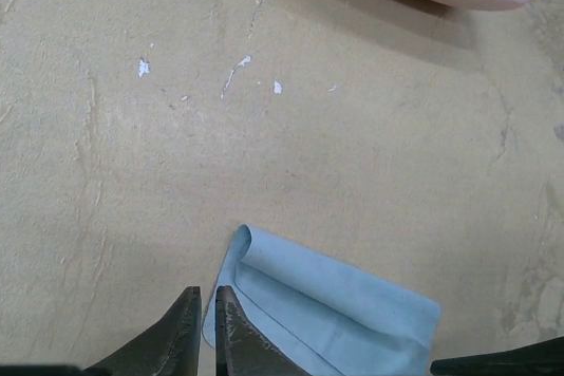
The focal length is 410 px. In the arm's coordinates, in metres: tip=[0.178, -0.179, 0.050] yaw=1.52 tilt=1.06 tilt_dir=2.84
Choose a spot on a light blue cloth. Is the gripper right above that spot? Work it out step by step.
Light blue cloth: at (337, 318)
Spot straight below the gripper: (177, 296)
Gap right in the image ≈ 0.086 m
Gap up in the image ≈ -0.011 m
Image right, in the arm's axes = (cos(yaw), sin(yaw)) = (cos(1.52), sin(1.52)) = (0.051, 0.999)
Image up, in the arm's axes = (-sin(yaw), cos(yaw)) = (-0.999, 0.051)
Move = gap right · image right + gap up · image up = 0.086 · (0.051, 0.999) + (-0.011) · (-0.999, 0.051) = (0.015, 0.085) m
New position = tip + move = (0.178, -0.179) + (0.015, 0.085) = (0.193, -0.094) m
Distance to move = √(0.015² + 0.085²) = 0.086 m
Lined up (within 0.02 m)? 0.086 ≥ 0.02, so no
